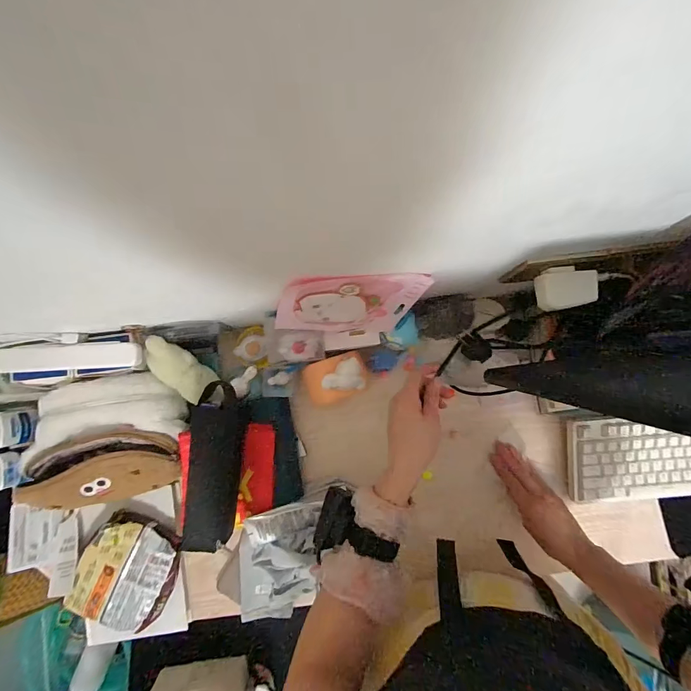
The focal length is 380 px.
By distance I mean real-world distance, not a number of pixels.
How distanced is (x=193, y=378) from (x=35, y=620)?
106.3 centimetres

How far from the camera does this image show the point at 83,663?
1.01 metres

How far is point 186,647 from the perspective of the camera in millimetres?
818

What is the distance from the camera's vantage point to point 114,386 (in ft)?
1.70

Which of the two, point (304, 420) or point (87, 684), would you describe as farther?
point (87, 684)

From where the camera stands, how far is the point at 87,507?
56.8 centimetres

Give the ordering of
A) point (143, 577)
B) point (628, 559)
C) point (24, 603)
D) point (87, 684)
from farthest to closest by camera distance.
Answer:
point (87, 684), point (24, 603), point (628, 559), point (143, 577)

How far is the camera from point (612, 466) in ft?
1.91

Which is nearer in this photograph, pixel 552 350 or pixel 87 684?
pixel 552 350

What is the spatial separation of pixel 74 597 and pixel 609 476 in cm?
80.4

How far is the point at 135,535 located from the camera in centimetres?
54.1

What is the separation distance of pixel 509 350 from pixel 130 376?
563 millimetres

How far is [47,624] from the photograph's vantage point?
1.05 meters

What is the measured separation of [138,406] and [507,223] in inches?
30.34

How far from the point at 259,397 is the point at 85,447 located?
0.25m

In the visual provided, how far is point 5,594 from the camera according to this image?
0.65 metres

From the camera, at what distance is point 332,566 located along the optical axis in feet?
1.40

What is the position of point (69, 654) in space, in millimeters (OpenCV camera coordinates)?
(-792, 889, 1089)

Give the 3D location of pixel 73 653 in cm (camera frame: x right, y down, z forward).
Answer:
(-78.8, 89.1, 109.6)

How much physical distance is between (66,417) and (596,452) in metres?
0.76

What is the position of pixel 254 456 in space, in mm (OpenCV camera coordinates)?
(-139, 168, 574)

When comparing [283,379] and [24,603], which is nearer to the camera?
[283,379]

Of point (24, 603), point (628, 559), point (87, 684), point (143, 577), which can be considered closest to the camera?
point (143, 577)
